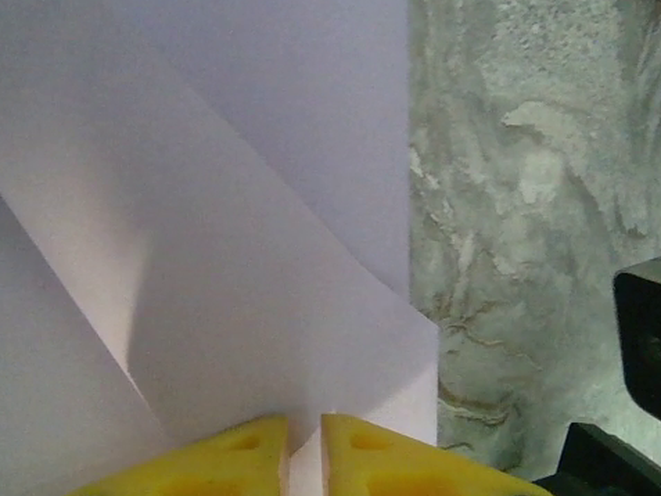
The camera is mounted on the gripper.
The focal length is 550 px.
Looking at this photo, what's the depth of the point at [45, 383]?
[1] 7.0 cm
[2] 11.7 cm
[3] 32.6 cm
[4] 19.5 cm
1
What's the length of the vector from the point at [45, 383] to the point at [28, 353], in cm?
0.5 cm.
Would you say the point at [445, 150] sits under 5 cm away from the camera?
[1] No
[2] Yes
1
